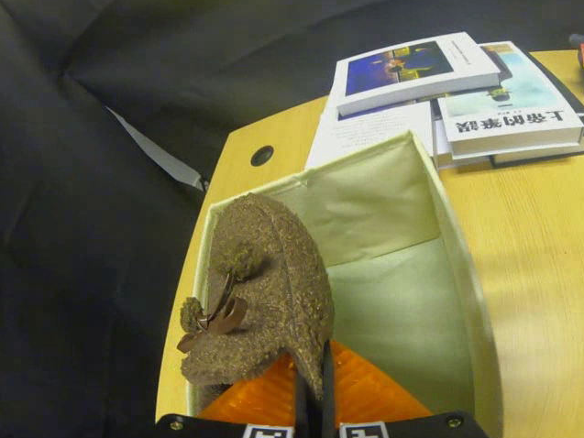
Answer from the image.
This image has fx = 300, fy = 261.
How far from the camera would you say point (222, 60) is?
24.3 in
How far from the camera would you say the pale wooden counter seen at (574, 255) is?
8.1 in
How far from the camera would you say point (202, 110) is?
29.9 in
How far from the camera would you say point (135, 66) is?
24.4 in
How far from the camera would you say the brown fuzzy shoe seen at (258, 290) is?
5.2 in
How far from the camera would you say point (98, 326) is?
23.3 in
